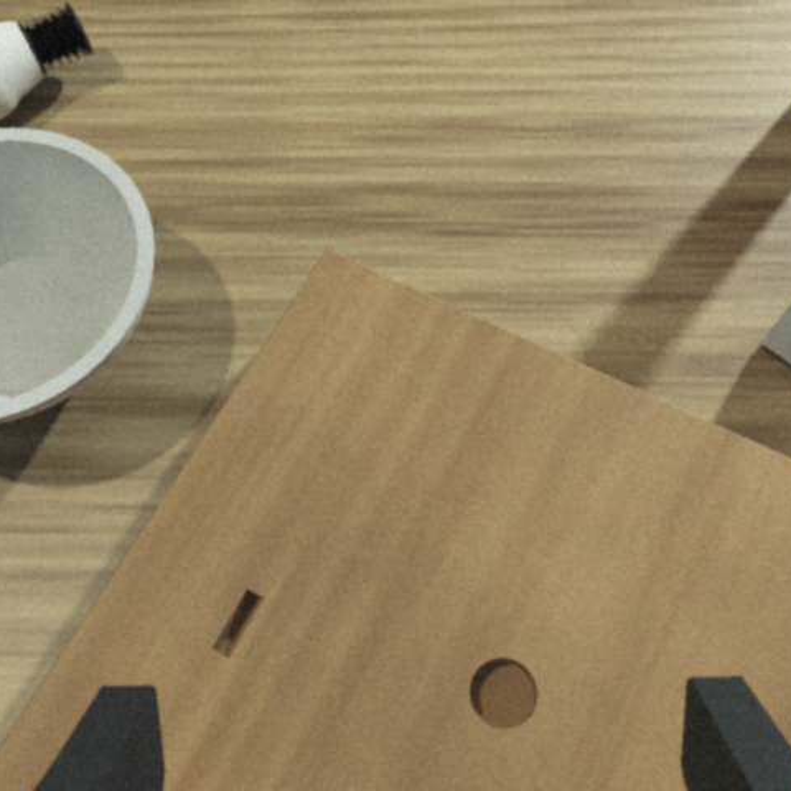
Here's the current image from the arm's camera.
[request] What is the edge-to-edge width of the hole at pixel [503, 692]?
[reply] approx. 0.015 m
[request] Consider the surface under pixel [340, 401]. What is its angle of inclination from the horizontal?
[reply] approx. 0°
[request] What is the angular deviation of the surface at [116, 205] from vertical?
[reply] approx. 23°
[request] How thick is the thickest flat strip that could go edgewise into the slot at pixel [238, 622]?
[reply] approx. 0.004 m
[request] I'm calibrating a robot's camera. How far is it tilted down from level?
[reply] approx. 66°
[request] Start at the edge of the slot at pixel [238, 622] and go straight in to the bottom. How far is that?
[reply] approx. 0.006 m
